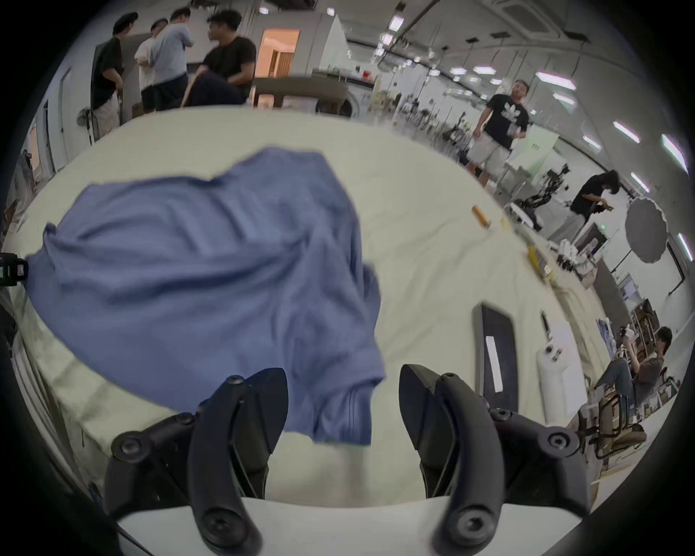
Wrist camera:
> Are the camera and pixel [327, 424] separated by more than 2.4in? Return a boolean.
true
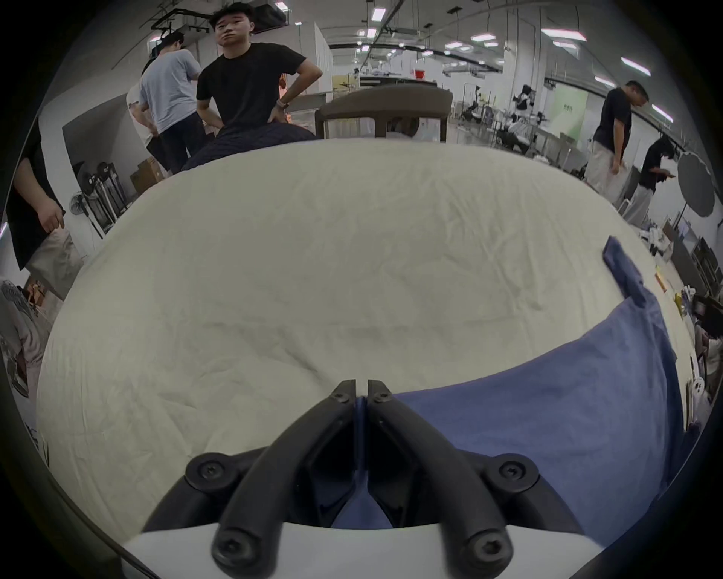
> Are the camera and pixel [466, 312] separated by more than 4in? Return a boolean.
true
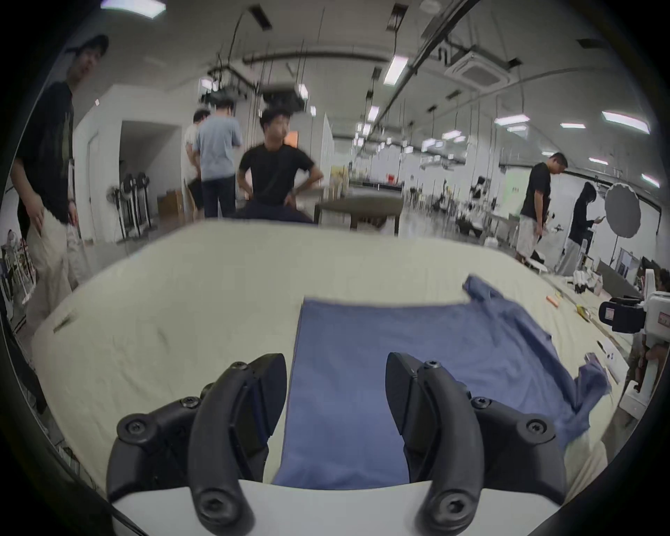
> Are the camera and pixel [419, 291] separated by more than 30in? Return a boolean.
false
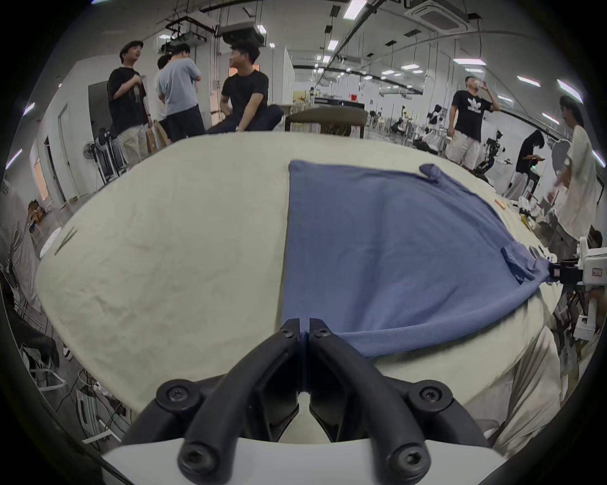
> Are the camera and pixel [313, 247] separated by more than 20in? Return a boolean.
false
